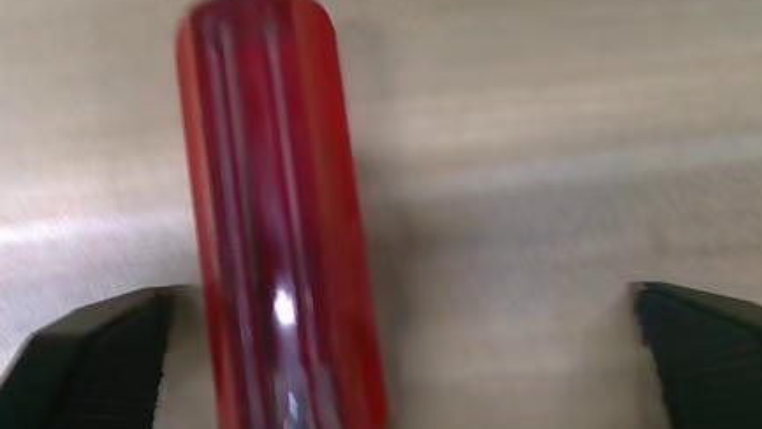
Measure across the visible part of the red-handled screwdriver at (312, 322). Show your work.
Physical size ~ 2.3 cm
Endpoints: (208, 336), (375, 314)
Apparent size = sqrt((375 - 208)**2 + (336 - 314)**2) = 168 px
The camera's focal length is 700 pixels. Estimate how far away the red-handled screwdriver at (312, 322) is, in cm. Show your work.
Depth = focal length * physical size / apparent size = 700 * 2.3 / 168 = 9.6 cm
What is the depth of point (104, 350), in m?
0.077
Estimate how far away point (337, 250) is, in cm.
9.2
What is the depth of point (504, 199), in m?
0.107
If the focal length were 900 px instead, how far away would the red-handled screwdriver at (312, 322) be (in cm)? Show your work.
Depth = focal length * physical size / apparent size = 900 * 2.3 / 168 = 12.3 cm
